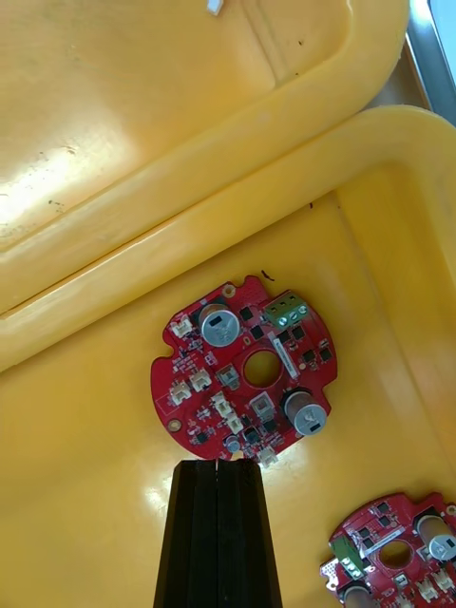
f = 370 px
Operator: Which of the two, pixel (182, 113) or pixel (367, 321), is further from the camera?
Robot: Pixel (367, 321).
Operator: Which of the two, the round red circuit board at pixel (241, 375) or pixel (263, 167), is further from the camera?
Robot: The round red circuit board at pixel (241, 375).
Operator: How far away does pixel (30, 120) sit from the point where this was shot? Measure in cm. A rough figure will do.
Robot: 15 centimeters.
Operator: If I'm looking through this camera, how far away is pixel (163, 303)? Measure in cm. A rough figure will do.
Robot: 18 centimeters.
Operator: From where this photo was taken, how far away is pixel (234, 305)? Measure in cm. A rough figure will do.
Robot: 17 centimeters.
Operator: Where along the depth axis is pixel (206, 123), counting from the camera? Measure in cm. A rough figure will do.
Robot: 16 centimeters.
